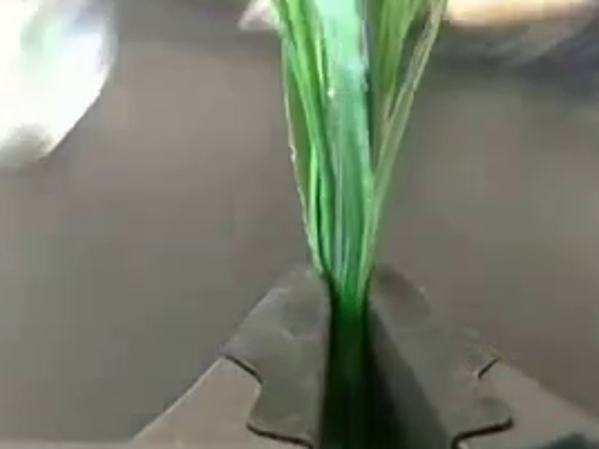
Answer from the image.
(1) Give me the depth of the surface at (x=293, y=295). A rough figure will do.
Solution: 9 cm, roughly.
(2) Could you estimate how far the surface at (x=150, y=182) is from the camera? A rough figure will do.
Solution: Depth: 37 cm.
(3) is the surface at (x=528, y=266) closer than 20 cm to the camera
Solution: No.
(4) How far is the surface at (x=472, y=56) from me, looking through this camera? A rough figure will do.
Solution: Estimated at 51 cm.
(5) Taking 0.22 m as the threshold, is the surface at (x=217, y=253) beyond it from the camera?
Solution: Yes.
